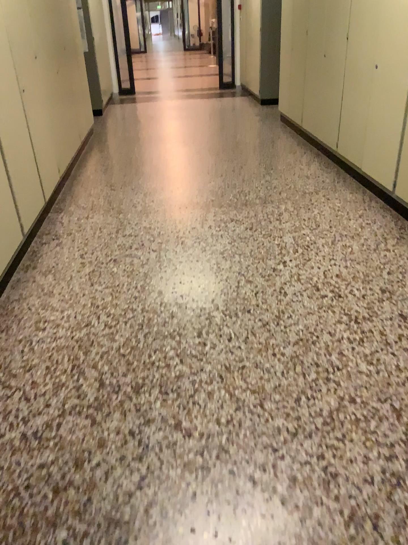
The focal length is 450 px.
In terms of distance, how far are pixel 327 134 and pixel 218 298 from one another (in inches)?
108

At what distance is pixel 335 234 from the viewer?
313 cm

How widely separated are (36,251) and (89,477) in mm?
1904

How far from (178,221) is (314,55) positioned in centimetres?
258

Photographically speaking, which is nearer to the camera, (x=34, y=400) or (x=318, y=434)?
(x=318, y=434)

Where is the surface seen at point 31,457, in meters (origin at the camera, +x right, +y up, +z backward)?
(-0.61, -0.68, -1.61)

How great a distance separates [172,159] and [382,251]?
2.69m

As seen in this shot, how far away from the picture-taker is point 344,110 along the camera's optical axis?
13.2ft

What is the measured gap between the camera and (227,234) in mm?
3211

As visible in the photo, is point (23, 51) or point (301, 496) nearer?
point (301, 496)

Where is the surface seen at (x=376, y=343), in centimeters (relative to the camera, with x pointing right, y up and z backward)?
(80, -35, -210)

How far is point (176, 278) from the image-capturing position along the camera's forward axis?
8.81 ft

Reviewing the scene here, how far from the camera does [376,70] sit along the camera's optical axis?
3.40m

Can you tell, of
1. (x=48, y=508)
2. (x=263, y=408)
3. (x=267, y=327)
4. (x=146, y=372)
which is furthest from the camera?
(x=267, y=327)

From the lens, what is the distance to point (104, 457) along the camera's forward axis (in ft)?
5.26

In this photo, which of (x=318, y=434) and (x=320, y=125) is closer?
(x=318, y=434)

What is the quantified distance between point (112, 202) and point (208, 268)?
1.47 meters

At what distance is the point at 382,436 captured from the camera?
5.40 ft

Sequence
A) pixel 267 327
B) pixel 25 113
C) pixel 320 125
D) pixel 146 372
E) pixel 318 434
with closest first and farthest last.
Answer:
pixel 318 434 → pixel 146 372 → pixel 267 327 → pixel 25 113 → pixel 320 125

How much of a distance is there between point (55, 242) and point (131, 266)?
0.72 meters

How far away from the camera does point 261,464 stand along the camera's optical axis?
1560 mm

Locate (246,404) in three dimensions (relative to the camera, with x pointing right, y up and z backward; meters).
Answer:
(0.17, -0.55, -1.80)

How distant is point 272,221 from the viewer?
11.1 feet
